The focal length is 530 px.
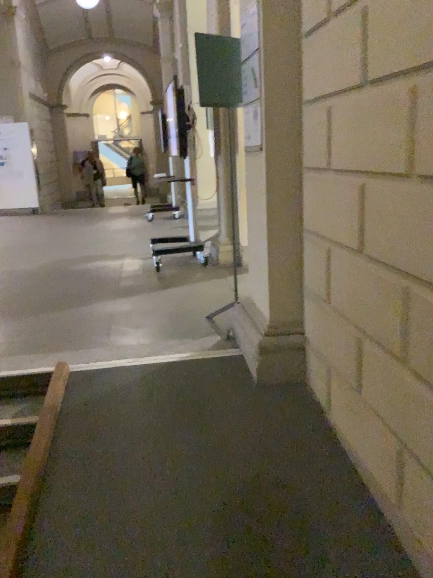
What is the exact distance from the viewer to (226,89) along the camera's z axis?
3.30 meters

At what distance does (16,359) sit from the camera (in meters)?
3.24

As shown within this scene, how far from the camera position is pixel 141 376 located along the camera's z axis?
2.92 metres

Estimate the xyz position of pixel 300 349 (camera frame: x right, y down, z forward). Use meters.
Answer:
(0.43, 0.31, 2.75)

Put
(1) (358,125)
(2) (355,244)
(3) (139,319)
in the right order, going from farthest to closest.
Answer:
(3) (139,319)
(2) (355,244)
(1) (358,125)

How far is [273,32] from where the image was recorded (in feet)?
7.91

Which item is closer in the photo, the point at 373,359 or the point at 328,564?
the point at 328,564

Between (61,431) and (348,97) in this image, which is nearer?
(348,97)

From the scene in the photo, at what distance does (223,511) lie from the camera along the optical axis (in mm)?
1936

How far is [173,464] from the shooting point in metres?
2.20

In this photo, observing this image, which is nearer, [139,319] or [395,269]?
[395,269]

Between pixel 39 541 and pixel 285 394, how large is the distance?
4.29 ft

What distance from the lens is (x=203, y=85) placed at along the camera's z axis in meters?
3.26

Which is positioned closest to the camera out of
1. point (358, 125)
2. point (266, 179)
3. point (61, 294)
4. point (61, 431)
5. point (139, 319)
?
point (358, 125)

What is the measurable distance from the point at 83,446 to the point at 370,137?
5.56ft

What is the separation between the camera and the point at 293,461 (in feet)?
7.16

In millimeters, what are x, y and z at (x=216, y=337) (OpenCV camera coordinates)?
(-2, 306, 3417)

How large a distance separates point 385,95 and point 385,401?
97 cm

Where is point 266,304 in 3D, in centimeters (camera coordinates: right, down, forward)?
(25, 8, 275)

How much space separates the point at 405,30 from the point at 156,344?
7.77 ft

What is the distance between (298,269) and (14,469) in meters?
1.66

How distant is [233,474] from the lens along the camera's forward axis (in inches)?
83.6

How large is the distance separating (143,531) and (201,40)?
265 centimetres
